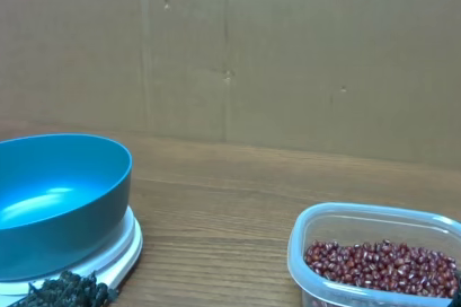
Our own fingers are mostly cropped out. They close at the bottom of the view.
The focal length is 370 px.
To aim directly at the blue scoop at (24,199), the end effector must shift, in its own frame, down.
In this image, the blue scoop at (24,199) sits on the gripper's left.
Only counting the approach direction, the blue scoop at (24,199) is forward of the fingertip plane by 9.6 in.
